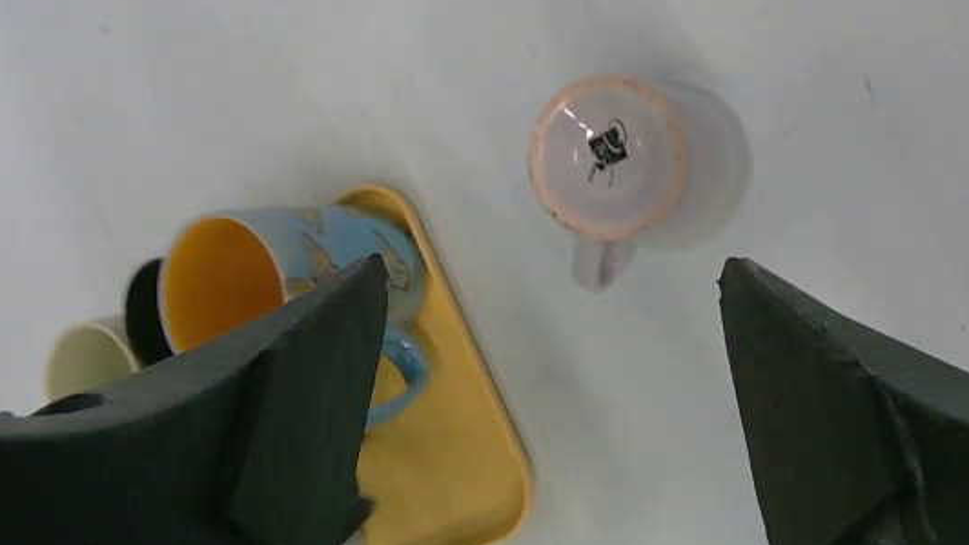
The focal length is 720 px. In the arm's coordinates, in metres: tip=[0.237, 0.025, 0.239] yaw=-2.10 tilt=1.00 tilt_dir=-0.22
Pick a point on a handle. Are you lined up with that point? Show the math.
Handle: at (600, 261)
Where the gripper would land if lowered straight down: (749, 245)
Gap right in the image ≈ -0.078 m
Gap up in the image ≈ -0.010 m
Image right, in the arm's axes = (cos(yaw), sin(yaw)) = (cos(-2.10), sin(-2.10)) = (-0.505, -0.863)
Image up, in the arm's axes = (-sin(yaw), cos(yaw)) = (0.863, -0.505)
Move = gap right × image right + gap up × image up = -0.078 × (-0.505, -0.863) + (-0.010) × (0.863, -0.505) = (0.031, 0.072) m
Target = tip + move = (0.237, 0.025) + (0.031, 0.072) = (0.268, 0.097) m
Distance to move = √(0.031² + 0.072²) = 0.078 m
Lined up (within 0.02 m)? 0.078 ≥ 0.02, so no
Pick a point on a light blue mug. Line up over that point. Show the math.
Light blue mug: at (235, 263)
Where the gripper would land if lowered straight down: (749, 245)
Gap right in the image ≈ -0.255 m
Gap up in the image ≈ -0.010 m
Image right, in the arm's axes = (cos(yaw), sin(yaw)) = (cos(-2.10), sin(-2.10)) = (-0.505, -0.863)
Image up, in the arm's axes = (-sin(yaw), cos(yaw)) = (0.863, -0.505)
Move = gap right × image right + gap up × image up = -0.255 × (-0.505, -0.863) + (-0.010) × (0.863, -0.505) = (0.120, 0.225) m
Target = tip + move = (0.237, 0.025) + (0.120, 0.225) = (0.357, 0.250) m
Distance to move = √(0.120² + 0.225²) = 0.255 m
Lined up before the move (within 0.02 m)? 0.255 ≥ 0.02, so no
